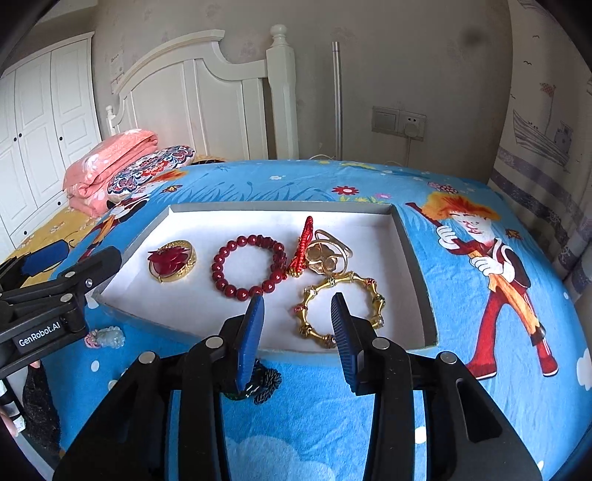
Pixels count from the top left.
Of the spot at (x=402, y=80) and the spot at (x=201, y=204), the more remote from the camera is the spot at (x=402, y=80).
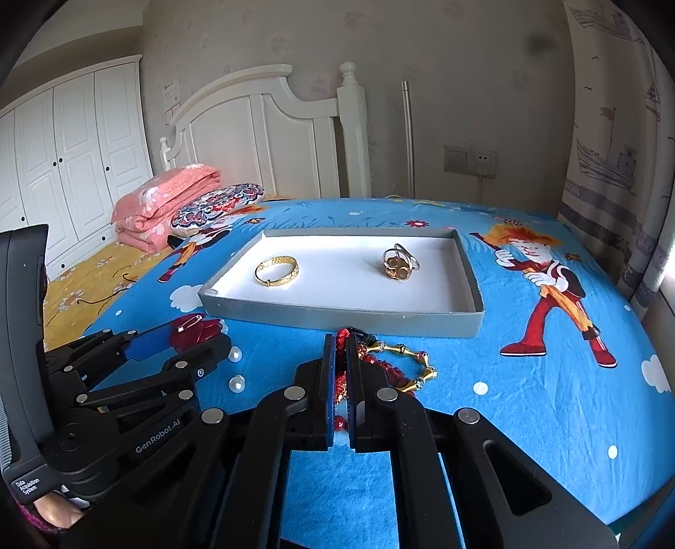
Of the spot at (x=428, y=355) and the spot at (x=265, y=93), the more remote from the camera is the spot at (x=265, y=93).
